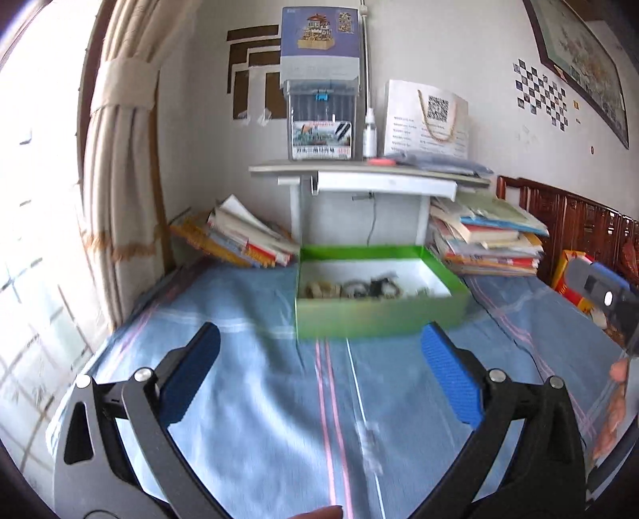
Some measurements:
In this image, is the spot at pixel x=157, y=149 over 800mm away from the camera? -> No.
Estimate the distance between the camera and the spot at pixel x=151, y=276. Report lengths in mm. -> 414mm.
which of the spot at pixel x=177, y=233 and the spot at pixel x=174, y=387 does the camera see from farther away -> The spot at pixel x=177, y=233.
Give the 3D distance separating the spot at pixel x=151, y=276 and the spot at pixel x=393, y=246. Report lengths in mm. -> 511mm.
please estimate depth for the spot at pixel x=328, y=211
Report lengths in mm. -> 675mm.
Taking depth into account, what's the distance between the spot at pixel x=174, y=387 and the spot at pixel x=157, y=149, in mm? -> 531mm.
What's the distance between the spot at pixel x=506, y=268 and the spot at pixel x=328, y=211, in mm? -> 508mm.
